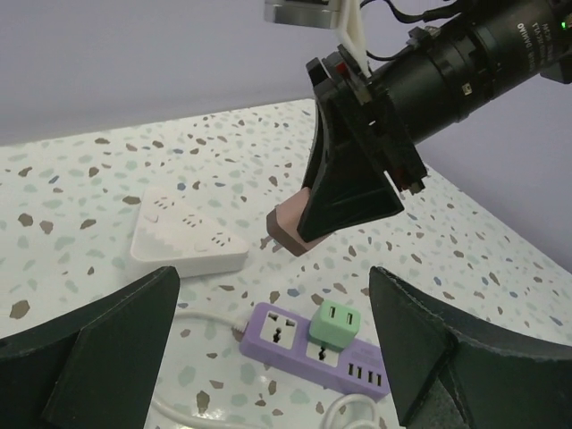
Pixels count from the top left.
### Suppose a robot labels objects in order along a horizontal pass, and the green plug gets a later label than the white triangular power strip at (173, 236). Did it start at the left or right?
left

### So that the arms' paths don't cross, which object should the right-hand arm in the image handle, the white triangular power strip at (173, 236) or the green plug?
the green plug

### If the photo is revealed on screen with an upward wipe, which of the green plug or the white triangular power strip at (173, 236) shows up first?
the green plug

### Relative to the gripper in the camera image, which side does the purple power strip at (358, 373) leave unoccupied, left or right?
left

